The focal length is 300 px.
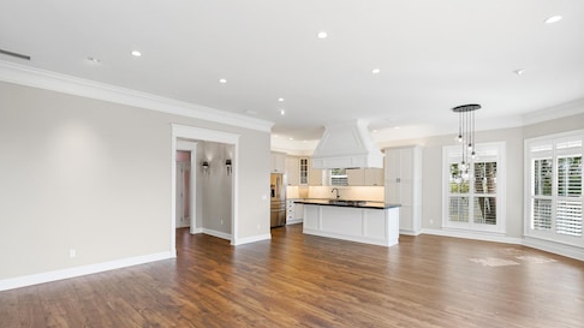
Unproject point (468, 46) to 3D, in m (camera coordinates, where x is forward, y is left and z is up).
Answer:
(3.42, -1.92, 1.29)

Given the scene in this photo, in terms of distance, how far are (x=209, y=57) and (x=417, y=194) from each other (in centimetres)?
702

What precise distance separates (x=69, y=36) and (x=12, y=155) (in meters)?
1.96

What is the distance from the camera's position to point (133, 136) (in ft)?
16.2

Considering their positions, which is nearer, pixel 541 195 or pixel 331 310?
pixel 331 310

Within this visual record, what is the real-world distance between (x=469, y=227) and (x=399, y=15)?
6.91 meters

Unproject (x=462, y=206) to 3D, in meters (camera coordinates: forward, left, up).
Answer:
(8.03, -4.42, -1.11)

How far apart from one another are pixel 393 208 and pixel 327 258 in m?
2.32

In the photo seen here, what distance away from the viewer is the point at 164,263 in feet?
16.4

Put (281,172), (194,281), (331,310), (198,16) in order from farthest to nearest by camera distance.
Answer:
(281,172)
(194,281)
(331,310)
(198,16)

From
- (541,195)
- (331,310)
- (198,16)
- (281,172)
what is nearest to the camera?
(198,16)

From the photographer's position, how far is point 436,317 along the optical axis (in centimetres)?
324

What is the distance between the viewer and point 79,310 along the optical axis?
314 cm

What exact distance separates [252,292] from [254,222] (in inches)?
130

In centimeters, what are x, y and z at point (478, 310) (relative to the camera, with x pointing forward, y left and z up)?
(345, -210, -166)

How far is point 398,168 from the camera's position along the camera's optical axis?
8725 mm

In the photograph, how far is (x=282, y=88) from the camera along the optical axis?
15.7 ft

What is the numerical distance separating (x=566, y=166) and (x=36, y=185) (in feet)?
30.6

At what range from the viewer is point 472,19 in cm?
287

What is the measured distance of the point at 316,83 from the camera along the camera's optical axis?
15.0ft

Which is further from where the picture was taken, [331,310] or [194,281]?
[194,281]

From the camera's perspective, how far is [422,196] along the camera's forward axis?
8.65 m
